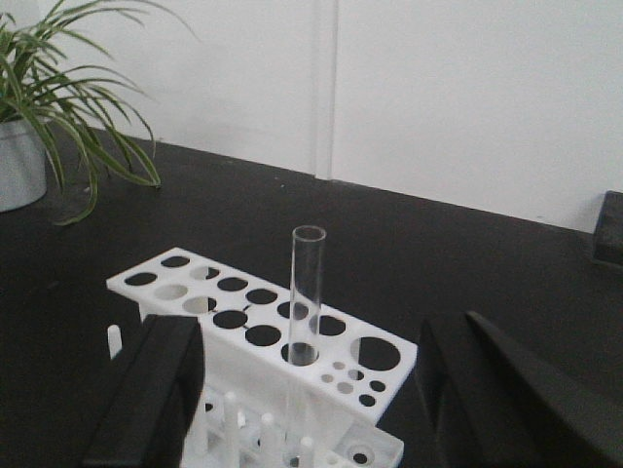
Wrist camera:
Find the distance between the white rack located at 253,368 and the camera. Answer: around 31.7cm
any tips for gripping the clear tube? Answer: grip gently, lift straight up
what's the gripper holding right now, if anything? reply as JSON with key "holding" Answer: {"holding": null}
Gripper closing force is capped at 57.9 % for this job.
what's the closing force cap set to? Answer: The gripper closing force is capped at 57.9 %.
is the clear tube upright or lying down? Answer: upright
